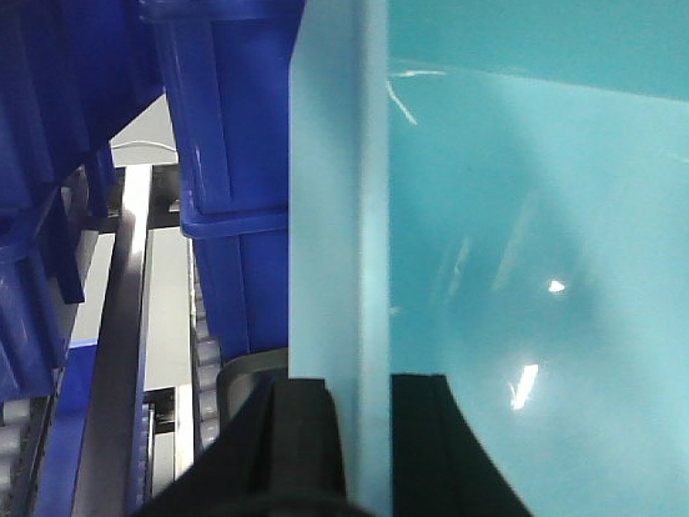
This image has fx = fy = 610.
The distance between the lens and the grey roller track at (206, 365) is 24.6 inches.
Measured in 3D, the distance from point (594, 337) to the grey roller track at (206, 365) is 18.4 inches.
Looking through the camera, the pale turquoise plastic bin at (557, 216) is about 8.9 inches away.
